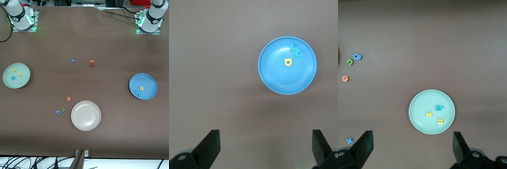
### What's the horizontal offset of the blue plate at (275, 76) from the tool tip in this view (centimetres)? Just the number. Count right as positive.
0.6

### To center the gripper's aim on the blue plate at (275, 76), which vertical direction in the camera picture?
up

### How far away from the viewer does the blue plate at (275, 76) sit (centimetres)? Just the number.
55.1

